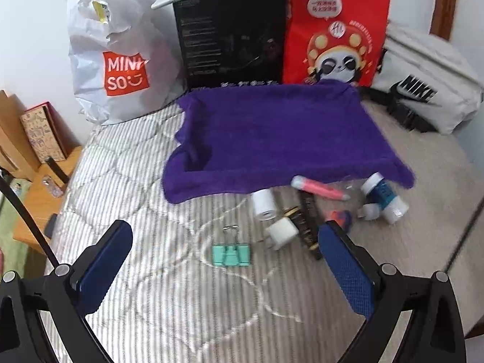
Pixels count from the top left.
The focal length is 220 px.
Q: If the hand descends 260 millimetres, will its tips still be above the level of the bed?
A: no
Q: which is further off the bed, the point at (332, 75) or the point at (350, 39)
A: the point at (350, 39)
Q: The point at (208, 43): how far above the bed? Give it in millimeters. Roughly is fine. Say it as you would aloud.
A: one hundred twenty-two millimetres
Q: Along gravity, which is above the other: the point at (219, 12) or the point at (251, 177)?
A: the point at (219, 12)
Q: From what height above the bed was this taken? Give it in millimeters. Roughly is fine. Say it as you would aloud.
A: two hundred sixty-six millimetres
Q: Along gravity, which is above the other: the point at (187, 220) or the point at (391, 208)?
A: the point at (391, 208)
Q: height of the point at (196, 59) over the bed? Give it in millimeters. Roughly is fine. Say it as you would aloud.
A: ninety-one millimetres
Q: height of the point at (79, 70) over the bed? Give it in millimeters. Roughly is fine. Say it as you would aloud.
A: one hundred forty-six millimetres
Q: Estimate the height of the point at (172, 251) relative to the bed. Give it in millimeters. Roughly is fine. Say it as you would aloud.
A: zero millimetres
